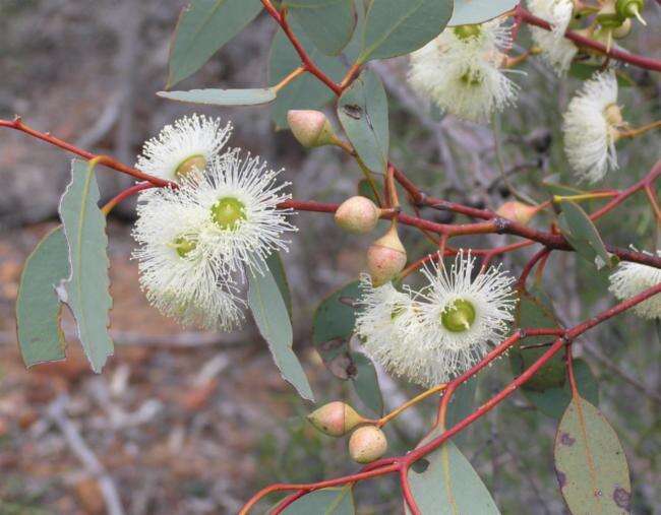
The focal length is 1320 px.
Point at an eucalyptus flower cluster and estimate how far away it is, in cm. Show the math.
Position in the image: (204, 222)
Edge pixels: (202, 326), (208, 119)
Span in pixels = √((208 - 202)² + (326 - 119)²) = 207 px
Actual span ≈ 5.1 cm
Distance = focal length · actual span / span in pixels = 1320 · 5.1 / 207 = 32.5 cm
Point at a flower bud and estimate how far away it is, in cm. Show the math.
Position in the image: (385, 257)
Edge pixels: (376, 286), (394, 223)
Span in pixels = √((394 - 376)² + (286 - 223)²) = 66 px
Actual span ≈ 1.5 cm
Distance = focal length · actual span / span in pixels = 1320 · 1.5 / 66 = 30.0 cm
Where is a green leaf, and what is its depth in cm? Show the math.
Position in the image: (86, 263)
Edge pixels: (78, 159), (97, 371)
Span in pixels = √((97 - 78)² + (371 - 159)²) = 213 px
Actual span ≈ 4.8 cm
Distance = focal length · actual span / span in pixels = 1320 · 4.8 / 213 = 29.7 cm
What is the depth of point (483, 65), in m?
0.37
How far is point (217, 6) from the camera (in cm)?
34.2
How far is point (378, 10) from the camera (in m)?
0.32
